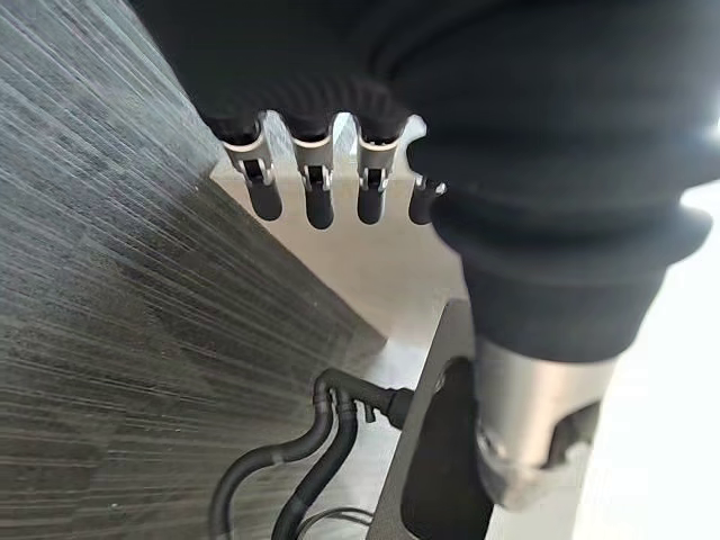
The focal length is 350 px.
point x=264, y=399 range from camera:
1.07 m
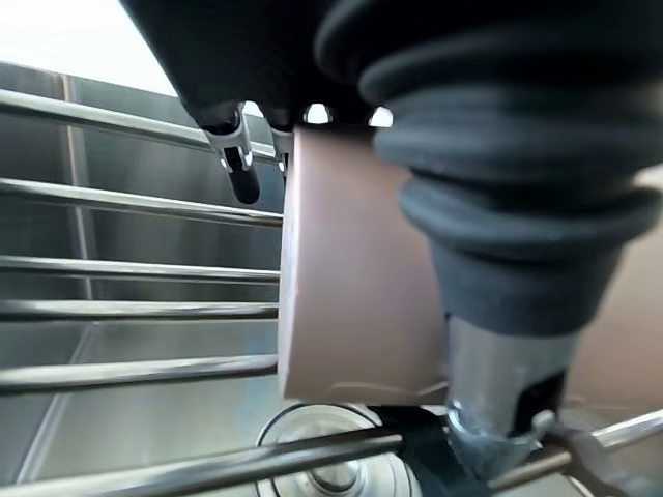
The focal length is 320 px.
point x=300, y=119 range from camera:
0.09 m
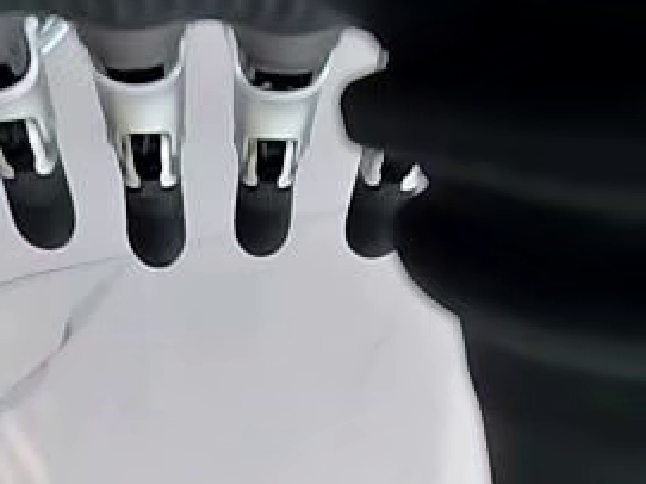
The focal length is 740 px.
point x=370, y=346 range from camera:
0.75 m
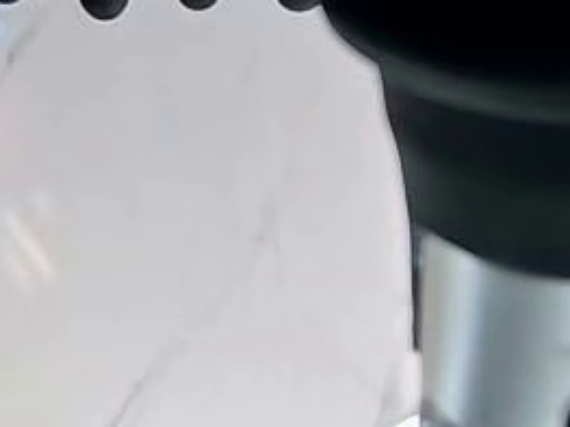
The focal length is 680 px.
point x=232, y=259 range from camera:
0.96 m
